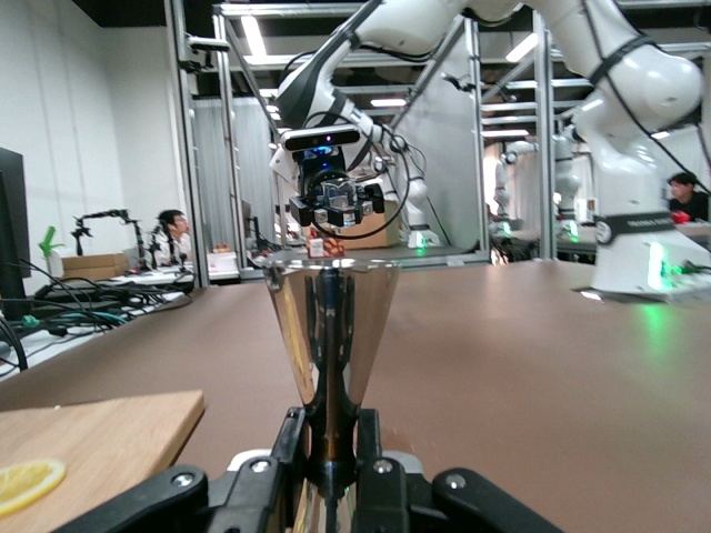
In terms of depth, which comes first from the camera: point 324,120 or the jigger at pixel 330,321? The jigger at pixel 330,321.
Is point 451,424 nearer to the point the photo was taken from than point 18,349? Yes.
Need depth of point 70,392 from the camera. 0.484 meters.
What is the distance between the camera and point 172,323? 0.860 meters.
Which sits further from the lens, point 667,451 or point 260,389? Point 260,389.
Tell me the distance between the jigger at pixel 330,321 and point 324,120. 0.631 meters.
